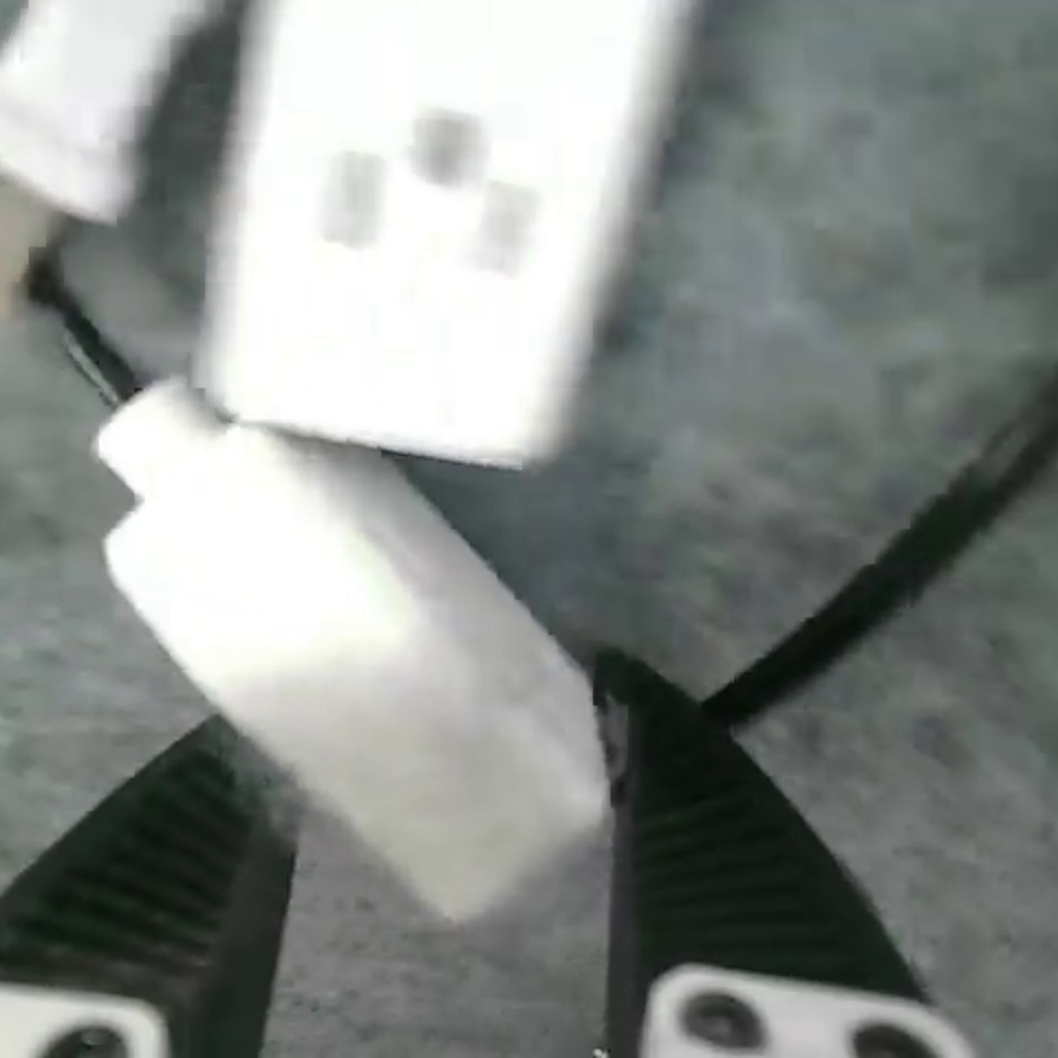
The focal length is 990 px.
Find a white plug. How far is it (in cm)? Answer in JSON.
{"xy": [281, 560], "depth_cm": 9.1}
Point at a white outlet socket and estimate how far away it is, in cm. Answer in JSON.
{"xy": [439, 155], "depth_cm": 7.5}
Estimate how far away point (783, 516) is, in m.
0.110
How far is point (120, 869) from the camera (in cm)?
9.0
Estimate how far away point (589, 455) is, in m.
0.108
